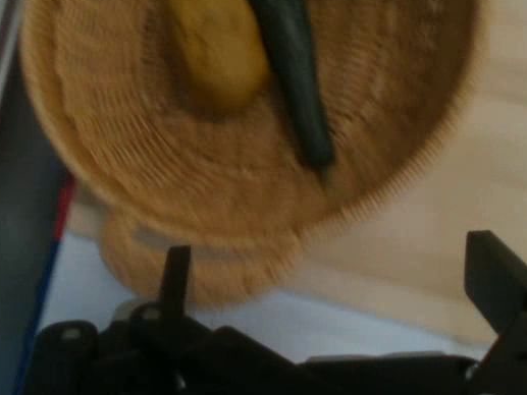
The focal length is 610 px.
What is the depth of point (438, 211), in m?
0.389
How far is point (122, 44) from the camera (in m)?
0.426
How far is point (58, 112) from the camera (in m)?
0.379
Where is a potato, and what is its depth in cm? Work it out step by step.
Location: (211, 20)
Opposite edges: (176, 45), (257, 23)
Span in pixels = √((257 - 176)² + (45 - 23)²) = 84 px
Actual span ≈ 5.0 cm
Distance = focal length · actual span / span in pixels = 610 · 5.0 / 84 = 36.3 cm
